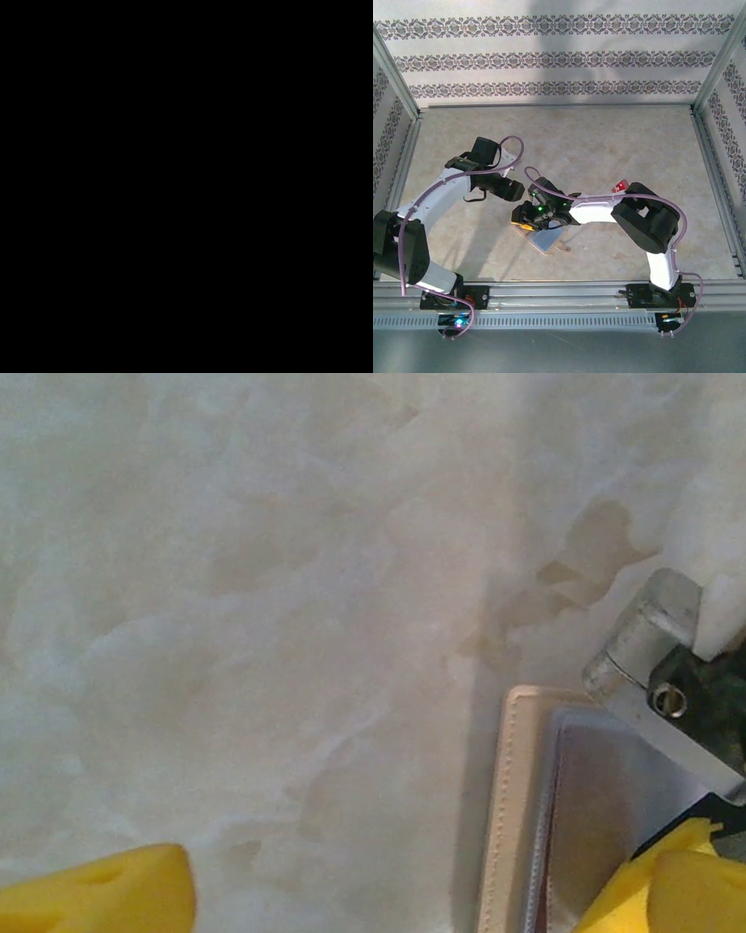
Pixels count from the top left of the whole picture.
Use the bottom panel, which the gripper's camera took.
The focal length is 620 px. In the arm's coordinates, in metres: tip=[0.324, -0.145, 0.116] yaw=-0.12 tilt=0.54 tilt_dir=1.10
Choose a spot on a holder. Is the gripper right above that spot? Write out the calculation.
Holder: at (509, 856)
Where the gripper would land: (353, 778)
Gap right in the image ≈ 0.050 m
Gap up in the image ≈ -0.026 m
Image right, in the arm's axes = (cos(yaw), sin(yaw)) = (cos(-0.12), sin(-0.12)) = (0.993, -0.120)
Image up, in the arm's axes = (-sin(yaw), cos(yaw)) = (0.120, 0.993)
Move = gap right × image right + gap up × image up = 0.050 × (0.993, -0.120) + (-0.026) × (0.120, 0.993) = (0.047, -0.032) m
Target = tip + move = (0.324, -0.145) + (0.047, -0.032) = (0.371, -0.177) m
Length of the move = √(0.047² + (-0.032)²) = 0.057 m
Lined up (within 0.02 m)? 0.057 ≥ 0.02, so no
